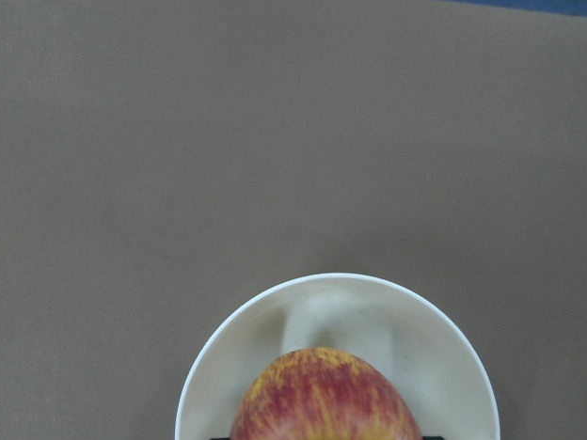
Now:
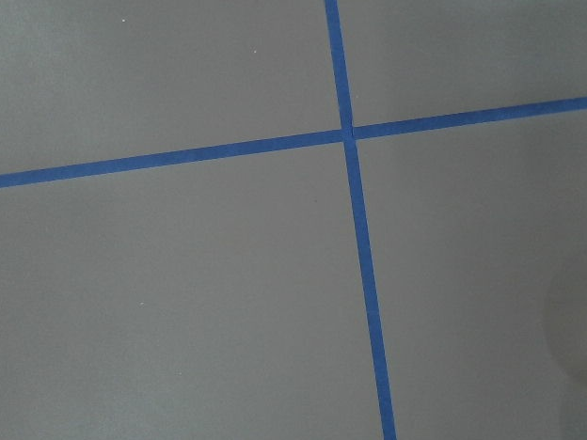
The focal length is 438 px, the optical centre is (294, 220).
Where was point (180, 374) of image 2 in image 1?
out of view
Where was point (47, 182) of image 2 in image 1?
out of view
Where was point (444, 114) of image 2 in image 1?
out of view
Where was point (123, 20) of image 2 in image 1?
out of view
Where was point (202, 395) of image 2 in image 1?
out of view
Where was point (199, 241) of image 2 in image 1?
out of view
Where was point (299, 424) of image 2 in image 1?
out of view
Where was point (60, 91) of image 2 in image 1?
out of view
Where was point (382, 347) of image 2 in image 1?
out of view
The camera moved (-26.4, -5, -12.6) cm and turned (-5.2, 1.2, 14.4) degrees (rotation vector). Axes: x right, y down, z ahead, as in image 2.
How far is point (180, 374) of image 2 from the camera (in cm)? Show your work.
In image 1: out of view, so can't triangulate
Depth by eye ≈ 33.7 cm
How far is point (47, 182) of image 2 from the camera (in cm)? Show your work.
In image 1: out of view, so can't triangulate
Depth by eye ≈ 33.5 cm
